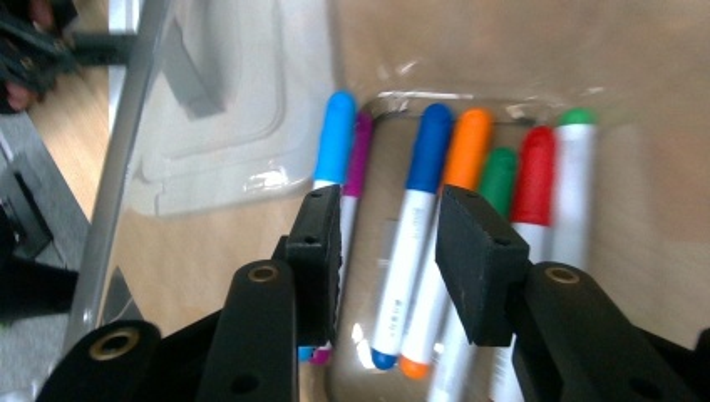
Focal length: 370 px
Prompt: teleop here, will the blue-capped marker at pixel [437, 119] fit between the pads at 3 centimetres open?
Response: yes

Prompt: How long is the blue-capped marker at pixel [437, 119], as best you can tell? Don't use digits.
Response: fourteen centimetres

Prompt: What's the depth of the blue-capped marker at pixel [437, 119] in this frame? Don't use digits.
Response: eighteen centimetres

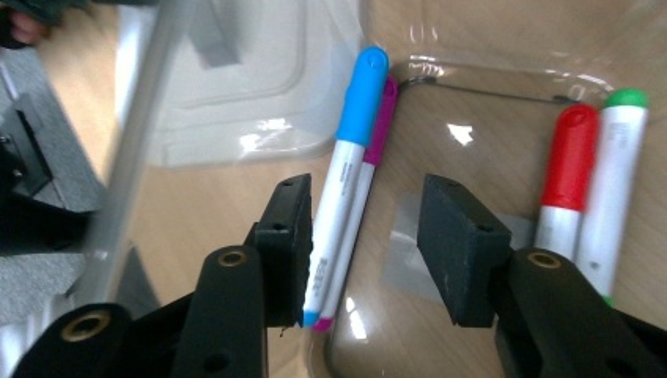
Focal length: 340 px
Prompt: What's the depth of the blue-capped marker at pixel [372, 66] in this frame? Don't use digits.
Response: sixteen centimetres

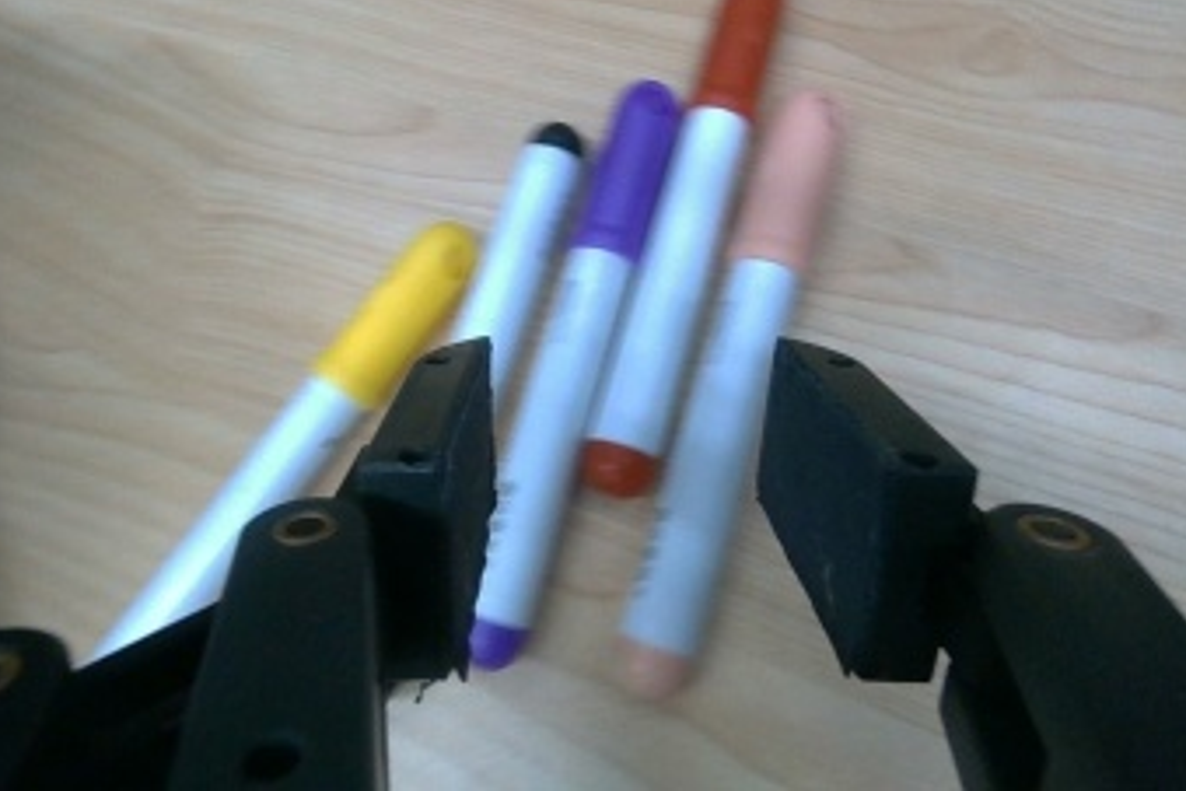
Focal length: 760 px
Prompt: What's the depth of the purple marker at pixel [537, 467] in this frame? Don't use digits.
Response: fifteen centimetres

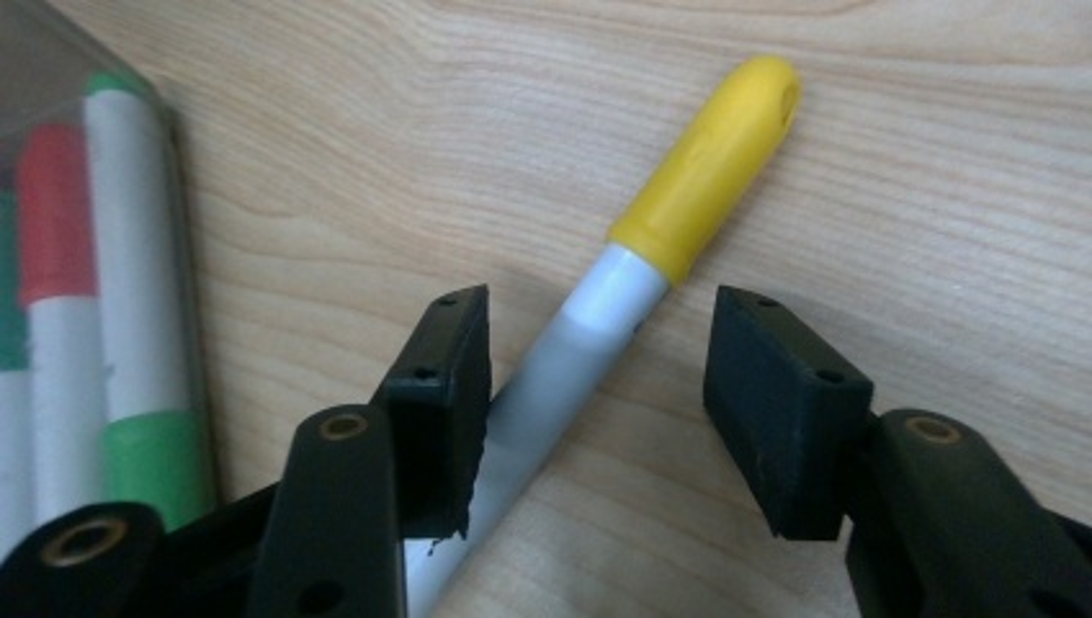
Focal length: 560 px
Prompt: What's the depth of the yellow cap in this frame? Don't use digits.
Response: ten centimetres

